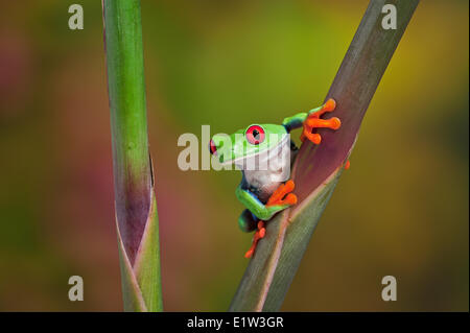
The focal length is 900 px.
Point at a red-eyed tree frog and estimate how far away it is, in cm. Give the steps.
Position in the image: (274, 162)
Opposite edges: (244, 256), (328, 99)
Size in pixels = √((328 − 244)² + (256 − 99)²) = 178 px
Real size ≈ 5.5 cm
Depth = focal length × real size ÷ size in pixels = 900 × 5.5 ÷ 178 = 27.8 cm
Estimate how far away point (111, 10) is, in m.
0.224
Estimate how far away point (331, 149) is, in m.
0.238
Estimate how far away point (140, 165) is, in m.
0.231
